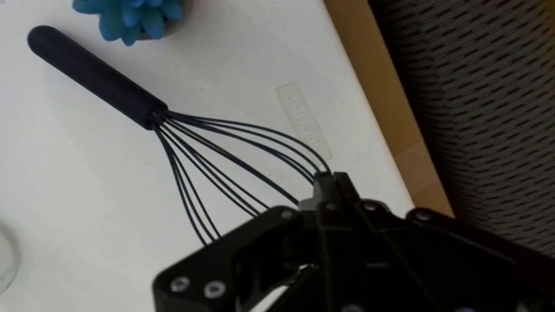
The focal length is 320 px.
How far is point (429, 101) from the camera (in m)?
0.309
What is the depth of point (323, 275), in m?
0.084
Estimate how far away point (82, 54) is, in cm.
23.4
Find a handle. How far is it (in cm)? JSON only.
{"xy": [58, 50], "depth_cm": 23.1}
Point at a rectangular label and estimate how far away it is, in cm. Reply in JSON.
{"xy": [295, 106], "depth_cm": 26.7}
